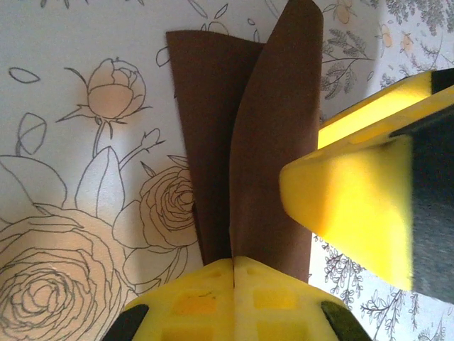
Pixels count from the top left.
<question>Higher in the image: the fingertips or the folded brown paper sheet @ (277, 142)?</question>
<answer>the folded brown paper sheet @ (277, 142)</answer>
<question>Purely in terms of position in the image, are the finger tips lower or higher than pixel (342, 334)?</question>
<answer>higher</answer>
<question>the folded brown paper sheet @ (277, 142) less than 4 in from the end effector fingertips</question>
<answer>yes</answer>
